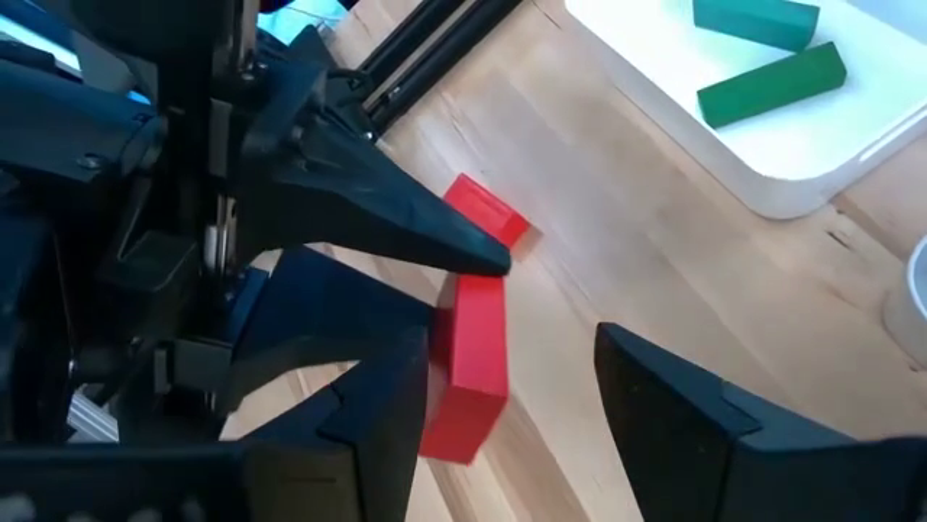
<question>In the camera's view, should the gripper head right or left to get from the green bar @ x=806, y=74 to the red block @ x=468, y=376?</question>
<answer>Left.</answer>
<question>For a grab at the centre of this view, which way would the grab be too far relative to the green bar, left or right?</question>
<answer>Left.</answer>
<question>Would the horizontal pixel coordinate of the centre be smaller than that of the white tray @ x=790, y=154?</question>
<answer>Yes.</answer>
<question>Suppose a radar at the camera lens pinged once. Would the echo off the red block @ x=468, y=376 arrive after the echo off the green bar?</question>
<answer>No.</answer>
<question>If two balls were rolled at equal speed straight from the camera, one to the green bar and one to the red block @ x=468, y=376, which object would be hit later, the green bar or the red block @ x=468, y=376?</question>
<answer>The green bar.</answer>
